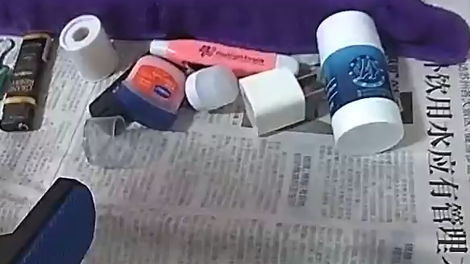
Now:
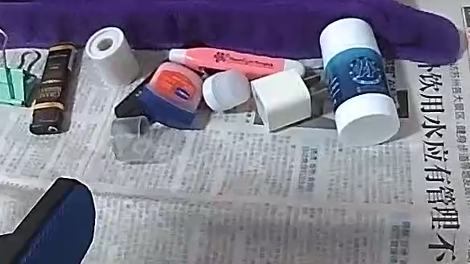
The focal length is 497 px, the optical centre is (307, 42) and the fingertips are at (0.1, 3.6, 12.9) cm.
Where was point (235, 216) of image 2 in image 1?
[217, 233]
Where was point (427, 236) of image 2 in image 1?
[432, 259]
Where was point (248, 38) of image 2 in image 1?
[239, 29]
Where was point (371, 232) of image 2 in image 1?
[369, 254]
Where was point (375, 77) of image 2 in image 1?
[377, 79]
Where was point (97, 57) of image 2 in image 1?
[71, 48]
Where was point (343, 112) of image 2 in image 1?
[341, 117]
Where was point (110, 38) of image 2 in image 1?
[86, 27]
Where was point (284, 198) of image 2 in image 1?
[273, 213]
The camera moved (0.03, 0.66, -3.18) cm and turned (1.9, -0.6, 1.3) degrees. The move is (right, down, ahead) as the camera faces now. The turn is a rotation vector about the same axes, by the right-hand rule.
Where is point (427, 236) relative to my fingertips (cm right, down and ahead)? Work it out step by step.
Match in image 1: (432, 259)
Lens distortion: too large to triangulate
Depth by eye: about 23.8 cm
Right of the camera: about 6.2 cm
Down from the camera: about 10.0 cm
Offset = (right, down, depth) - fingertips = (6.2, 10.0, 23.8) - (0.1, 3.6, 12.9) = (6.1, 6.4, 10.9) cm
If I closed now, would that point be between the fingertips? no
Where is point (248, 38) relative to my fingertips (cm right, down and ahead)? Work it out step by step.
Match in image 1: (239, 29)
Lens distortion: small
With the camera's turn undone = (239, 29) rotated by (-1.9, 0.6, -1.3) degrees = (244, 47)
Shift in y = 47 - 38 = 9 px, too small to triangulate
Depth by eye: about 33.6 cm
Right of the camera = (x - centre x) * depth / focal length = (248 - 307) * 33.6 / 497 = -4.0 cm
Down from the camera = (y - centre y) * depth / focal length = (38 - 42) * 33.6 / 497 = -0.3 cm
Offset = (right, down, depth) - fingertips = (-4.0, -0.3, 33.6) - (0.1, 3.6, 12.9) = (-4.1, -3.9, 20.7) cm
If I closed now, would that point be between the fingertips? no
